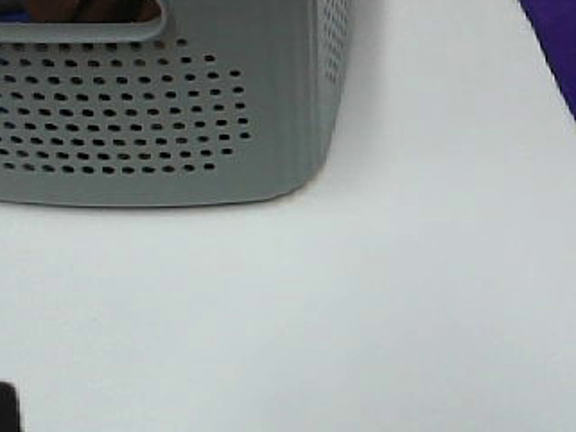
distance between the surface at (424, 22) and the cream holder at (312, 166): Not visible.
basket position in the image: (119, 54)
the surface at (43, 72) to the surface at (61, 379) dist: 14.2 cm.
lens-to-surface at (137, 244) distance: 47.2 cm.
